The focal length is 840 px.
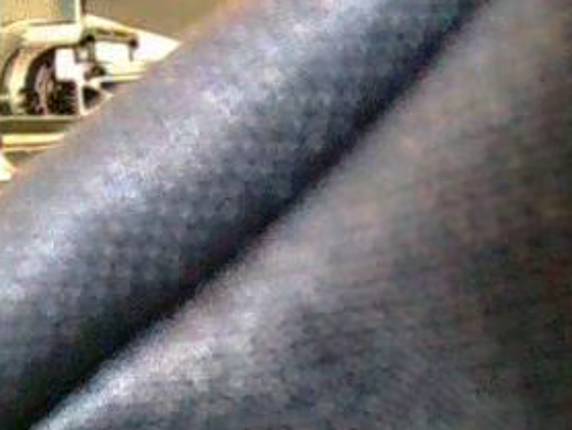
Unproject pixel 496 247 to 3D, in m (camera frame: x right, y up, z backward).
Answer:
(0.017, -0.003, -0.066)

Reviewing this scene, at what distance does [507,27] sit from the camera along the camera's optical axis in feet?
0.21

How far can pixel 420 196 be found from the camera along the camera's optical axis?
0.07 meters

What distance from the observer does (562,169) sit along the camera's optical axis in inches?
2.54

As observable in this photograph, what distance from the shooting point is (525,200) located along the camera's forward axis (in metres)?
0.07

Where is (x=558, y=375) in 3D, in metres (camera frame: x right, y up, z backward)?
(0.022, -0.013, -0.066)

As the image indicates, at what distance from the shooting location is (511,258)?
6.6 centimetres

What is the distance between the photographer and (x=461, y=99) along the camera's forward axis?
2.61 inches

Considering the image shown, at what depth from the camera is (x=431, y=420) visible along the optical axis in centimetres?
6.8

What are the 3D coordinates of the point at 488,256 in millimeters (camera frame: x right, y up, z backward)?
(16, -3, -66)

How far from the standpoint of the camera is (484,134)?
0.07m

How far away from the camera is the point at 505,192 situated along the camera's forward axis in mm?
65
